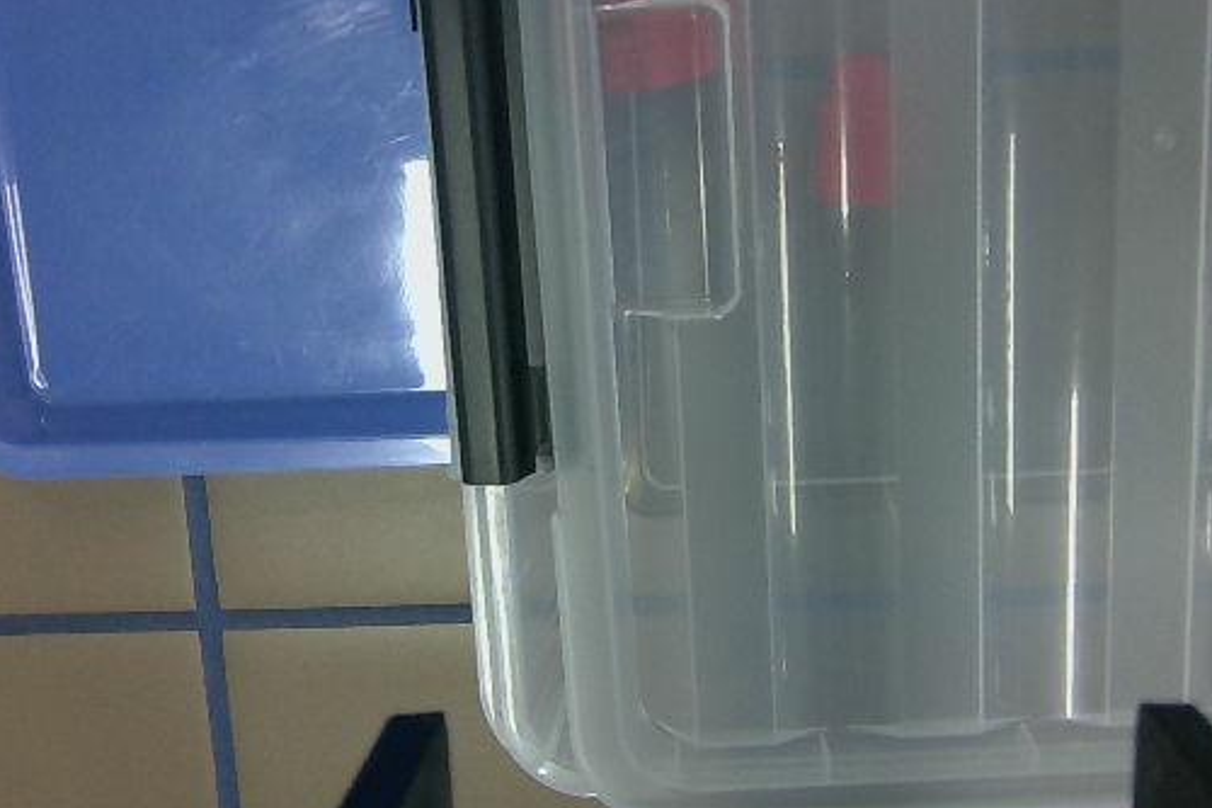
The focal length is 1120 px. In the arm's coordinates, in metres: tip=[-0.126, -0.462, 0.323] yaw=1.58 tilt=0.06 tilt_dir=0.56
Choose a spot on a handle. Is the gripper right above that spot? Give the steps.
Handle: at (471, 132)
Where the gripper would land: (709, 342)
Offset right in the picture ≈ -0.065 m
Offset up in the picture ≈ 0.088 m
Picture right, in the arm's axes = (cos(yaw), sin(yaw)) = (cos(1.58), sin(1.58)) = (-0.009, 1.000)
Picture up, in the arm's axes = (-sin(yaw), cos(yaw)) = (-1.000, -0.009)
Move = offset right * picture right + offset up * picture up = -0.065 * (-0.009, 1.000) + 0.088 * (-1.000, -0.009) = (-0.087, -0.066) m
Target = tip + move = (-0.126, -0.462) + (-0.087, -0.066) = (-0.213, -0.528) m
Length of the move = sqrt((-0.087)^2 + (-0.066)^2) = 0.109 m
Lined up (within 0.02 m)? 0.109 >= 0.02, so no
